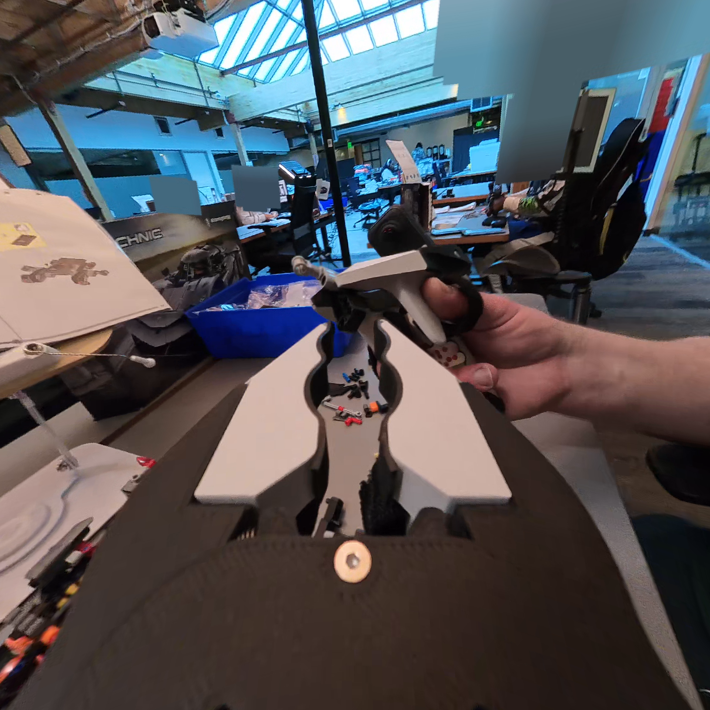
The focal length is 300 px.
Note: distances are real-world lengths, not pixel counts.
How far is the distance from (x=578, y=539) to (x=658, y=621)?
0.236m

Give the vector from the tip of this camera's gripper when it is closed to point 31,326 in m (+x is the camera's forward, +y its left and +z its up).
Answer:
(0.119, 0.295, 0.011)

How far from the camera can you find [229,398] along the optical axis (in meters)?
0.088

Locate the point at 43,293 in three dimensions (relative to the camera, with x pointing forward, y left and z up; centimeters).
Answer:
(29.3, 30.6, 6.1)

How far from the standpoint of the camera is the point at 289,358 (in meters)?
0.105

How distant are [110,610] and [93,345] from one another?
342 mm

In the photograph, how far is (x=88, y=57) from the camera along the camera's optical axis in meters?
4.075

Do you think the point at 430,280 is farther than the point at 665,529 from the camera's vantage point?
No

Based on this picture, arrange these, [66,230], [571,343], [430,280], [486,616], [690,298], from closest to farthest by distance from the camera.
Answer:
[486,616]
[430,280]
[571,343]
[66,230]
[690,298]

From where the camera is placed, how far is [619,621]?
46mm

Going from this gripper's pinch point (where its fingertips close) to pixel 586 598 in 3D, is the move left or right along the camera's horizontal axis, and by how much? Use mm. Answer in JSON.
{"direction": "right", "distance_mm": 37}

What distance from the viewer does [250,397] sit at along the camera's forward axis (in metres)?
0.089

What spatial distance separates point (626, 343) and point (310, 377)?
0.256m

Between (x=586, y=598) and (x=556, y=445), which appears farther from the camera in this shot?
(x=556, y=445)

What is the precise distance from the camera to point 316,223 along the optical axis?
328.1cm

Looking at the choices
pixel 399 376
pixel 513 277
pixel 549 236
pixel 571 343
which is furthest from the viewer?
pixel 549 236

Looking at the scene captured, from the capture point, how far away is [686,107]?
2.681 meters

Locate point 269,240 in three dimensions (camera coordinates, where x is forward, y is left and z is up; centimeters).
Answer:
(237.3, 67.9, 91.5)

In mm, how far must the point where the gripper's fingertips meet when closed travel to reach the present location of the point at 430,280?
62

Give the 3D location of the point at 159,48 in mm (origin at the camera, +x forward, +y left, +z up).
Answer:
(3406, 2230, 3499)

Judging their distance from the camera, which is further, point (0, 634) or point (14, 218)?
point (14, 218)

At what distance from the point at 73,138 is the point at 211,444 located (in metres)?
7.680

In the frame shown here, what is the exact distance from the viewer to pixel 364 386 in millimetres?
427

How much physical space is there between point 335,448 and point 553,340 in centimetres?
24.3

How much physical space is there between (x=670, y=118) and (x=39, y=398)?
17.458ft

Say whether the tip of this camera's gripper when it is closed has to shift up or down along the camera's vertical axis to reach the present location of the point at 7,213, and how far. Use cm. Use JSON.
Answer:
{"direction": "up", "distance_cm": 13.6}

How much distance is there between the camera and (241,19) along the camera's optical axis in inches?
186.31
